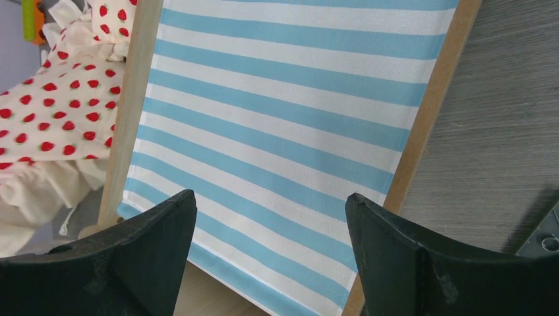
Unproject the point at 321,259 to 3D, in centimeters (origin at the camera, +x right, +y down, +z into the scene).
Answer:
(4.5, 9.7, 28.2)

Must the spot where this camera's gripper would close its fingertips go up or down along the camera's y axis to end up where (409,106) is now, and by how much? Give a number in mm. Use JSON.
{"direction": "up", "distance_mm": 65}

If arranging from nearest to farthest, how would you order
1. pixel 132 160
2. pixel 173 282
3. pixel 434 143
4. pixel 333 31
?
pixel 173 282, pixel 333 31, pixel 434 143, pixel 132 160

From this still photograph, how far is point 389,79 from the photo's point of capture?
0.248m

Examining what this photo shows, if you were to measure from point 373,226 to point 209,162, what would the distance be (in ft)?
0.889

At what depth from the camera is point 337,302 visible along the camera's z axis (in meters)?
0.274

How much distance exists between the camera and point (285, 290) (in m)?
0.299

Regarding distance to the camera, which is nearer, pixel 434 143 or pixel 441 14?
pixel 441 14

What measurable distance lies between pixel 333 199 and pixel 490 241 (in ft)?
0.572

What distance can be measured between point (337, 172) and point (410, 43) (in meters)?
0.127

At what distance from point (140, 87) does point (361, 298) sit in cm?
36.1

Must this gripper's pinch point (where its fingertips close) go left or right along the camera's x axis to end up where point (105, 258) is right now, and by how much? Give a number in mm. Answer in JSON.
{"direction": "left", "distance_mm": 39}

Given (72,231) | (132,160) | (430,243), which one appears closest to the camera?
(430,243)

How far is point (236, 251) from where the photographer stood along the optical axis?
32.8 centimetres

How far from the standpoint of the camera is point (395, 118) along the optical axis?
0.246 m

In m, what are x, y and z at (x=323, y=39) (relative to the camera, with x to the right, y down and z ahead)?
(0.047, -0.120, 0.277)

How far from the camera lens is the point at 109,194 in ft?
1.299

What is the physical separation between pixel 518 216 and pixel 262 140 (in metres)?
0.271

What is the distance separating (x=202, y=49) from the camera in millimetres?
349

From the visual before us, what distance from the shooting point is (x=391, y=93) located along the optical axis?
247mm

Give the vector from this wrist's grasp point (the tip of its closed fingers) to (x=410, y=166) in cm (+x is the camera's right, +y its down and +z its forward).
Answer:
(10.6, -1.5, 6.8)

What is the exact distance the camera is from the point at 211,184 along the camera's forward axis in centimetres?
34.8

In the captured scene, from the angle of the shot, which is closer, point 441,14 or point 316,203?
point 441,14

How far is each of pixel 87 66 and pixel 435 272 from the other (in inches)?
23.10

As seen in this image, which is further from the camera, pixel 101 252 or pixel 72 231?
pixel 72 231

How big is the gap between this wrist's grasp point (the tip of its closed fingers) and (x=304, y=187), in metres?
0.146

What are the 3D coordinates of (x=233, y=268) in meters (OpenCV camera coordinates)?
(-0.050, 0.123, 0.327)
